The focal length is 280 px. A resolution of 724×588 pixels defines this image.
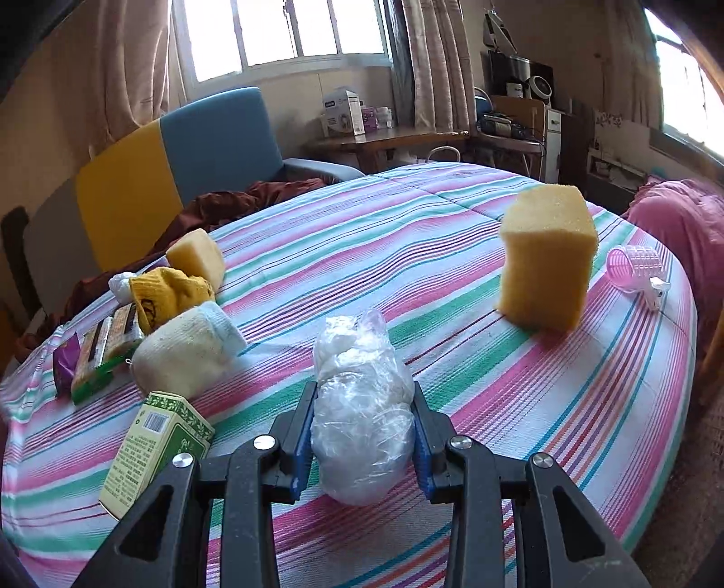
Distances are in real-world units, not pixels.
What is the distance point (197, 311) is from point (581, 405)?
0.221 m

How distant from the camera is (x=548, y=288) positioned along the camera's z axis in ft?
0.409

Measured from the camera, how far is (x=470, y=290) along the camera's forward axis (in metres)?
0.187

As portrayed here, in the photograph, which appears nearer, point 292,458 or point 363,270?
point 292,458

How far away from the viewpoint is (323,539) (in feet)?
0.272

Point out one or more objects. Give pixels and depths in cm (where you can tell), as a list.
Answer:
- pink hair roller (636, 267)
- yellow sponge (548, 258): 11.3 cm
- green box (154, 441): 8.9 cm
- cream sock (186, 348): 13.0 cm
- purple packet (66, 360)
- striped bedspread (407, 226): 28.1 cm

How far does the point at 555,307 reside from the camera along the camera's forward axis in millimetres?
130

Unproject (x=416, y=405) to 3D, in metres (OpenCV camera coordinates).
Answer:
(0.021, 0.033, 0.098)

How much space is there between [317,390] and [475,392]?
0.077 m

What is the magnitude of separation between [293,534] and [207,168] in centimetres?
98.2

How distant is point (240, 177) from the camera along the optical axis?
2.589 ft

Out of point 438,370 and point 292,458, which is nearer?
point 292,458

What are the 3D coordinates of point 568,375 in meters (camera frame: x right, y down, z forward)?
(0.114, 0.032, 0.119)

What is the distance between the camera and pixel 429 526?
3.24 inches

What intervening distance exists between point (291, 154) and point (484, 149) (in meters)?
1.073

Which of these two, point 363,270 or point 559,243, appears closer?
point 559,243

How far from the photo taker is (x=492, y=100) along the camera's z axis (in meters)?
1.366

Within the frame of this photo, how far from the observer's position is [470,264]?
0.698 feet
